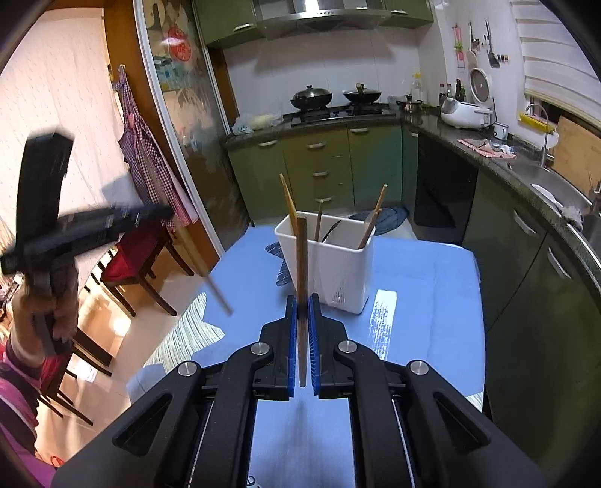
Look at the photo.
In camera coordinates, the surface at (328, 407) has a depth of 27.7 cm.
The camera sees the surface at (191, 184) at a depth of 111.7 cm.
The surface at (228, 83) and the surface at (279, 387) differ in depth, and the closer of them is the surface at (279, 387).
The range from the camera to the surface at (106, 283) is 120.0 cm.
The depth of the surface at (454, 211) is 93.4 cm.
